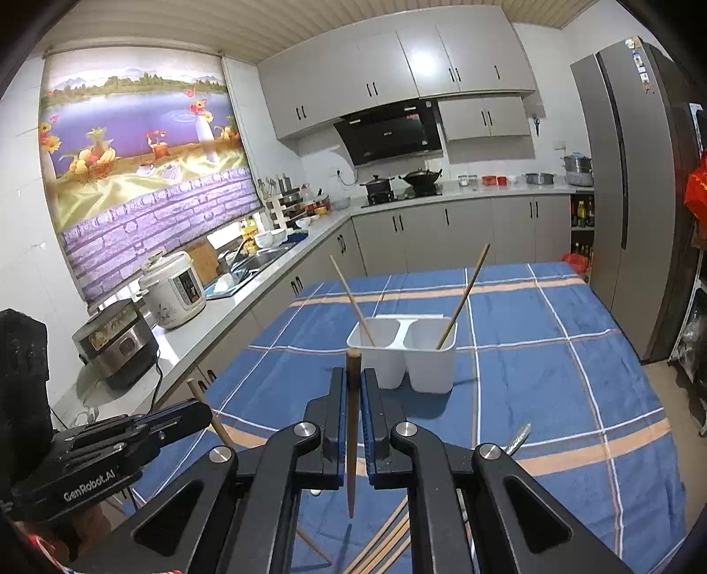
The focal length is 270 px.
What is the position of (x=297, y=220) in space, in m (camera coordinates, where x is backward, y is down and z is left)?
(-2.124, -0.694, 0.421)

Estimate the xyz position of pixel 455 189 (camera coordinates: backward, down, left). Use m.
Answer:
(-2.157, -1.051, -0.958)

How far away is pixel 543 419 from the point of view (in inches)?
10.58

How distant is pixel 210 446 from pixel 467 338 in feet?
1.61

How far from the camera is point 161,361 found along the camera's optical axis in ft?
2.47

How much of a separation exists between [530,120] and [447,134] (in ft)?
3.18

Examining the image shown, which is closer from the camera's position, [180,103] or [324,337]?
[324,337]

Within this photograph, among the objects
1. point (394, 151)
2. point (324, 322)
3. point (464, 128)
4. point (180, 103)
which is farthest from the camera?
point (394, 151)

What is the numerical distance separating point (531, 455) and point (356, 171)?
9.121ft

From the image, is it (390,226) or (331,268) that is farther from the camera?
(390,226)

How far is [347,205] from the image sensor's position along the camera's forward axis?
2.54m

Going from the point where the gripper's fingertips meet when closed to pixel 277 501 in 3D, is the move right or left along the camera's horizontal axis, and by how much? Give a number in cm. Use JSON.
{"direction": "left", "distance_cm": 1.8}

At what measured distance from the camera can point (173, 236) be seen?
124.2 centimetres

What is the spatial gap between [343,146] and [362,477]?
282.3 centimetres

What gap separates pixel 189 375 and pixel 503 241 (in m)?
2.31

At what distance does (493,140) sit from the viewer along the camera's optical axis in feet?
6.37

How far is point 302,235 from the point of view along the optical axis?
5.634 feet

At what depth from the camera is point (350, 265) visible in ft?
7.08

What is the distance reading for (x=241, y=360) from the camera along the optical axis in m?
0.58

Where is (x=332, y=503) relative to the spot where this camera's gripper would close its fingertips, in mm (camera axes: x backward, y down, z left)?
(-133, 200, 21)

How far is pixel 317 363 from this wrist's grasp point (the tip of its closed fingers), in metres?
0.40

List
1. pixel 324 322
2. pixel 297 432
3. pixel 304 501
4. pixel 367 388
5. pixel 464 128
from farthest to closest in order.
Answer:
pixel 464 128
pixel 324 322
pixel 304 501
pixel 367 388
pixel 297 432

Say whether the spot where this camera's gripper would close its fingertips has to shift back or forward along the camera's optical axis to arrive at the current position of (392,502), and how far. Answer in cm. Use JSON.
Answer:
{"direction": "forward", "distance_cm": 11.8}

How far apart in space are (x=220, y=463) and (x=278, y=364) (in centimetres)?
49.4

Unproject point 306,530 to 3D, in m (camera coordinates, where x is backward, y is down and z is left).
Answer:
(-0.232, 0.260, 0.049)

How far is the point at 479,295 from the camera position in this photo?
569 millimetres

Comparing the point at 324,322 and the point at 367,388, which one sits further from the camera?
the point at 324,322
